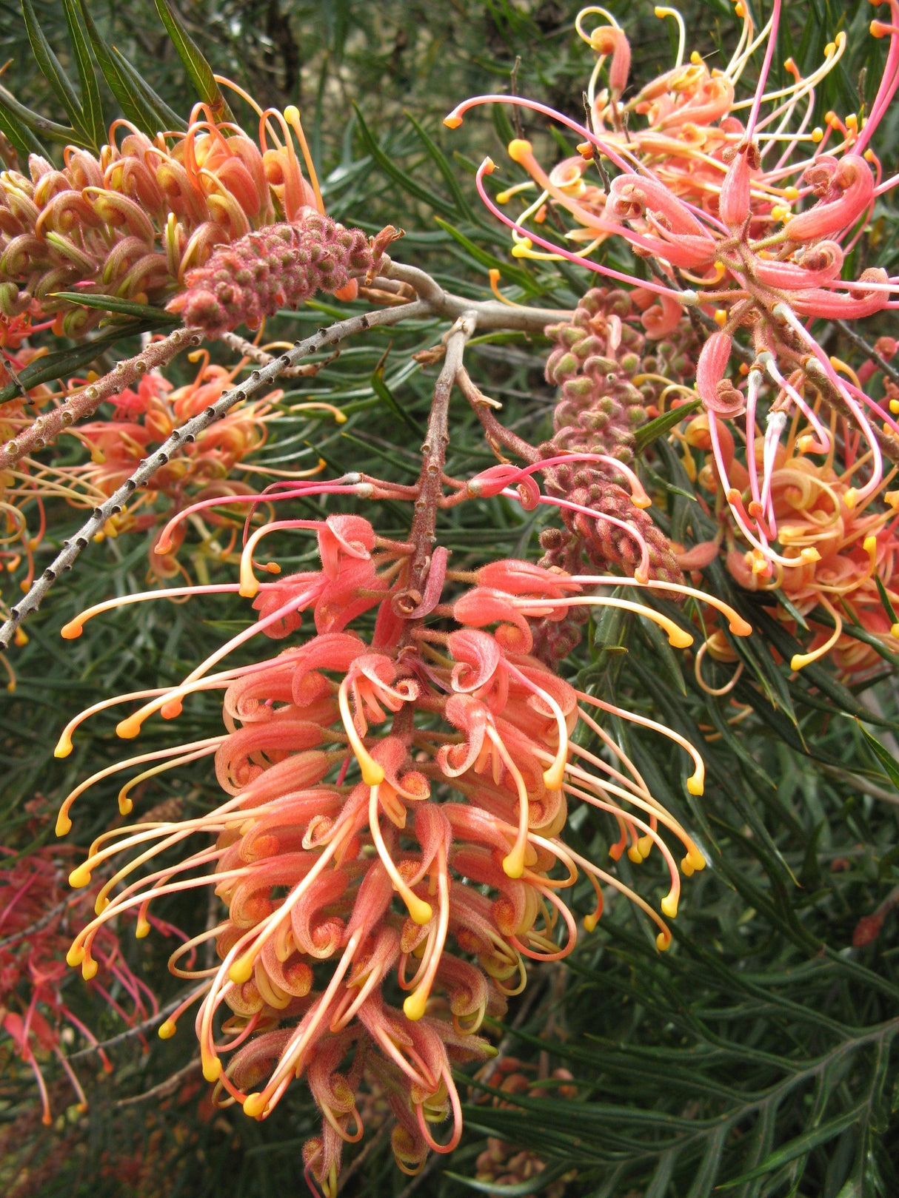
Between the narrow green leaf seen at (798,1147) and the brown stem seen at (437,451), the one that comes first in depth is the brown stem.
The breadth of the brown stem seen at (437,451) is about 4 millimetres.
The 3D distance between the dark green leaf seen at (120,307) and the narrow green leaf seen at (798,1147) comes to 238 millimetres.
